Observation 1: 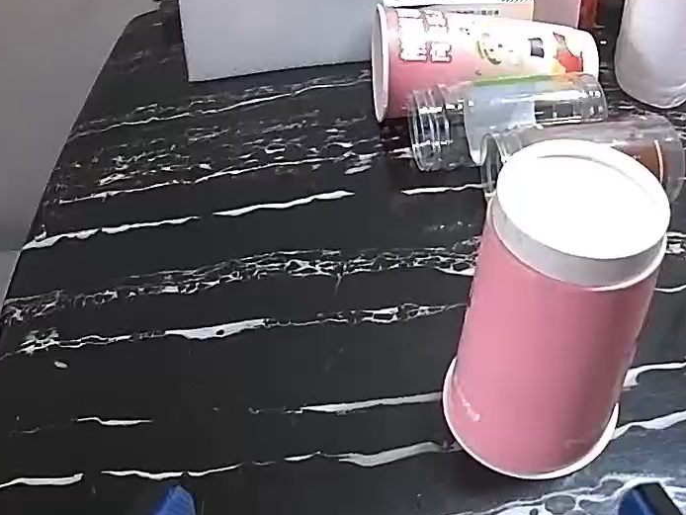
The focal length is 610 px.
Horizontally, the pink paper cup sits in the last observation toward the right.
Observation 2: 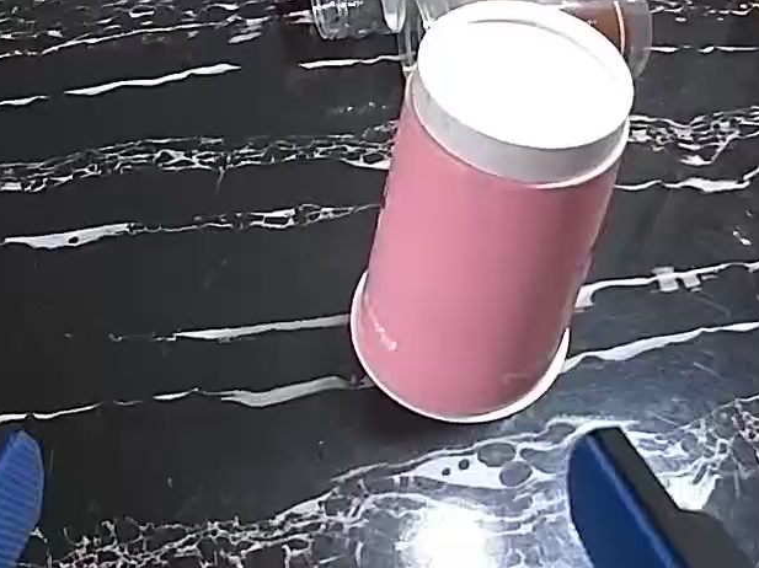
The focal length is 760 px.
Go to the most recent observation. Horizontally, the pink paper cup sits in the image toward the right.
